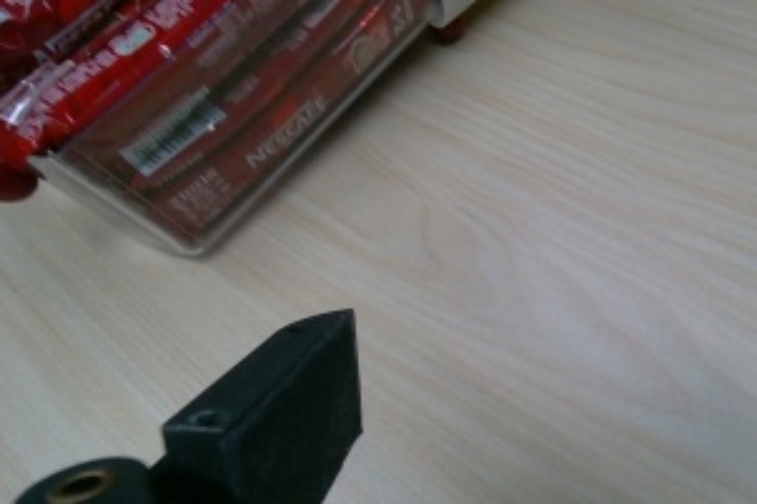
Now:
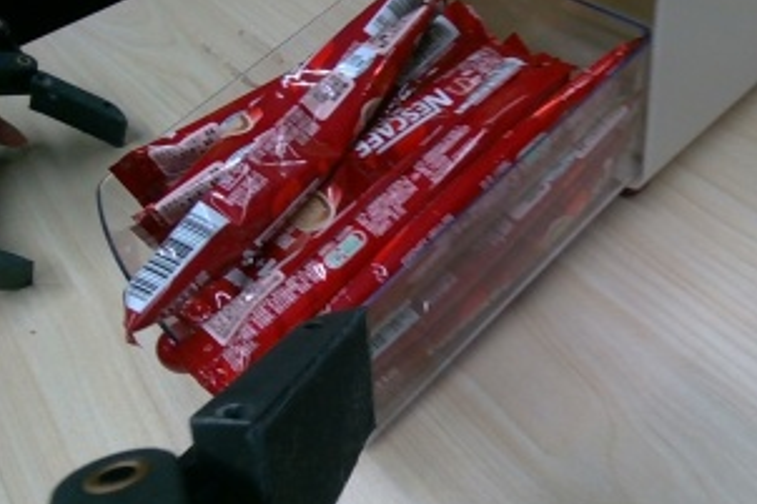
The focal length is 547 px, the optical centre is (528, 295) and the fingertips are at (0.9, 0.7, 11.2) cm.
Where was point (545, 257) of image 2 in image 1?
[357, 82]
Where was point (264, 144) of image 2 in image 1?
out of view
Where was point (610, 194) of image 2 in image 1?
[414, 29]
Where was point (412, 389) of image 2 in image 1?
[241, 204]
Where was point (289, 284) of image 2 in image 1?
[80, 69]
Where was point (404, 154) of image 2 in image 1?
out of view
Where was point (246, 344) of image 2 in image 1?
[39, 117]
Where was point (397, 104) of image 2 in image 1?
out of view
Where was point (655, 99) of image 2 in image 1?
out of view
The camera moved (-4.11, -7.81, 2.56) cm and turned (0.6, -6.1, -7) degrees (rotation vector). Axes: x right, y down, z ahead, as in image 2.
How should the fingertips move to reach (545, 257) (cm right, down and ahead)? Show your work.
Match in image 1: (357, 82)
Lens distortion: small
Without the rotation = (357, 82) rotated by (-0.6, 6.1, 7) degrees = (445, 78)
Disparity in y = 78 − 257 = -179 px
Pixels from centre = 78 − 295 = -217 px
Depth = (focal length × move down − pixels from centre × move ahead) / disparity = (547 × (-7.81) − (-217) × 2.56) / (-179) = (-4272.07 − (-555.52)) / (-179) = -3716.55 / (-179) = 20.8 cm
Right of the camera = (x − centre x) × depth / focal length = (545 − 528) × 20.8 / 547 = 0.6 cm
Down from the camera = (y − centre y) × depth / focal length = (257 − 295) × 20.8 / 547 = -1.4 cm
From the fingertips = (right, down, depth) − fingertips = (0.6, -1.4, 20.8) − (0.9, 0.7, 11.2) = (-0.3, -2.1, 9.6) cm
If I closed now, would that point be between the fingertips? no
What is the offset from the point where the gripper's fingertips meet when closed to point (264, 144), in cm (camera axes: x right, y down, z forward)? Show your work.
Match in image 1: out of view, so can't triangulate
Depth by eye ≈ 16.3 cm
Right of the camera = (x − centre x) × depth / focal length = (264 − 528) × 16.3 / 547 = -7.9 cm
Down from the camera = (y − centre y) × depth / focal length = (144 − 295) × 16.3 / 547 = -4.5 cm
From the fingertips = (right, down, depth) − fingertips = (-7.9, -4.5, 16.3) − (0.9, 0.7, 11.2) = (-8.8, -5.2, 5.1) cm
If I closed now, would that point be between the fingertips? no
